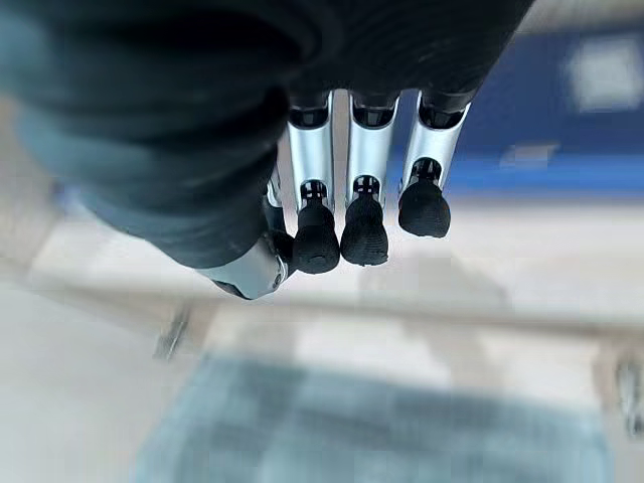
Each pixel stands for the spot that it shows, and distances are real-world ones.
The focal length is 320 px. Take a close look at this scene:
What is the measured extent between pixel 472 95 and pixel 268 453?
2.413ft

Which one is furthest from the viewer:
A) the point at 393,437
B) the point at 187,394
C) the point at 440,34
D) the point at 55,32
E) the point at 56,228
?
the point at 187,394

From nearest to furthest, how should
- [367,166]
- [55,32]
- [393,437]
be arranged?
[55,32] < [367,166] < [393,437]

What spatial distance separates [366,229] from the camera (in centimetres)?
11.2

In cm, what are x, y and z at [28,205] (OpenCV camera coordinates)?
(-40.9, -7.5, 46.1)

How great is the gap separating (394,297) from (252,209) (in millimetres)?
254

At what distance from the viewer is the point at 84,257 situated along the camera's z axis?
49.7cm

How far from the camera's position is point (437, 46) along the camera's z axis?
0.064 m

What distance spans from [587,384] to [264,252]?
62.4 cm

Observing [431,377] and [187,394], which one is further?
[187,394]

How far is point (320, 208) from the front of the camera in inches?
4.76

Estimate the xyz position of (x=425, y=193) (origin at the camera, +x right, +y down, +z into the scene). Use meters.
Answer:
(0.042, -0.023, 0.114)

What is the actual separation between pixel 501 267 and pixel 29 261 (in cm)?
61.4

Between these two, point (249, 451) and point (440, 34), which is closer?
point (440, 34)

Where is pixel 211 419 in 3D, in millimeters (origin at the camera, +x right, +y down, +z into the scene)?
(-222, 375, 731)

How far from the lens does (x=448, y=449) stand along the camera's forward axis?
1.856 ft

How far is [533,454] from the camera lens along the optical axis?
529mm

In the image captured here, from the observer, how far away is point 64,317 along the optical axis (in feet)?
1.685

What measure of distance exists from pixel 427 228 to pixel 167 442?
2.767ft

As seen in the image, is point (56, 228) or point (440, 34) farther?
point (56, 228)

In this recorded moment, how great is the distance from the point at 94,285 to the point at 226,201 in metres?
0.492

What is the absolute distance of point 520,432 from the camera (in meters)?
0.534

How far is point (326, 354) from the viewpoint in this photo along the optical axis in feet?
2.257
